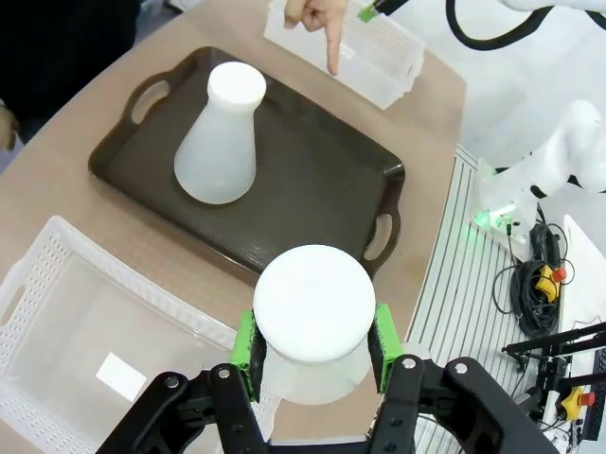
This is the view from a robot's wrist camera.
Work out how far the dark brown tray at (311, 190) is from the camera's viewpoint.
483 millimeters or so.
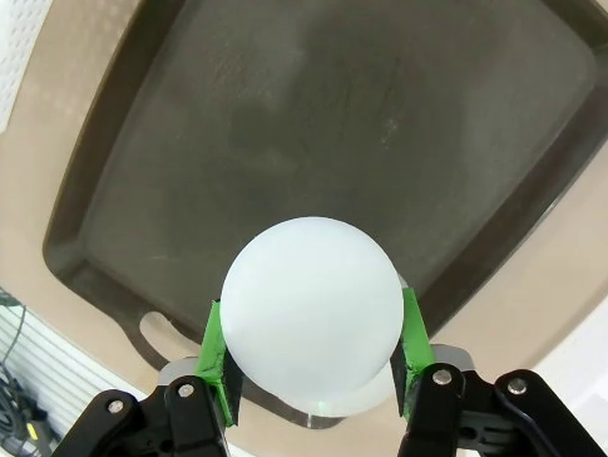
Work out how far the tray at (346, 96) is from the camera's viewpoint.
278 millimeters or so.
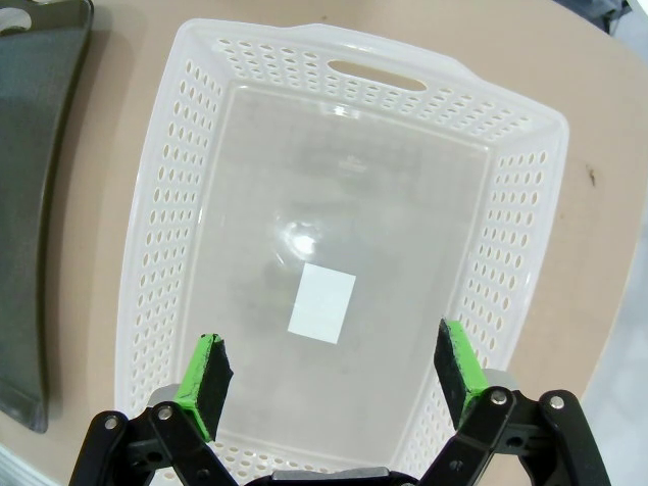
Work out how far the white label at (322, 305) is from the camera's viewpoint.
254 millimeters or so.
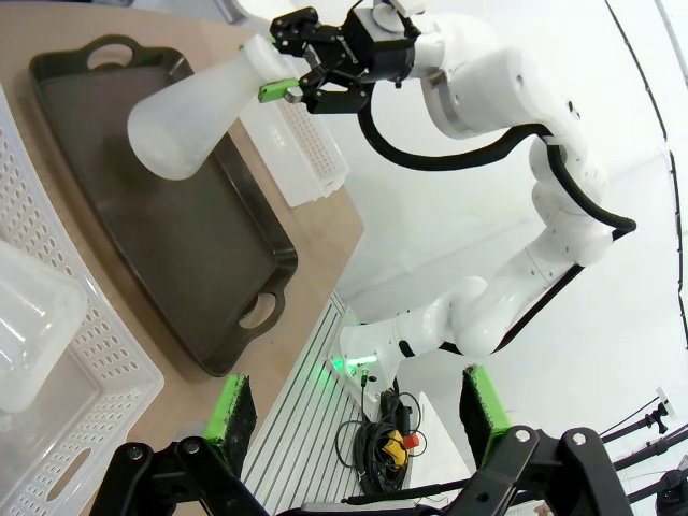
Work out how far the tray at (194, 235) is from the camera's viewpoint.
445 millimeters or so.
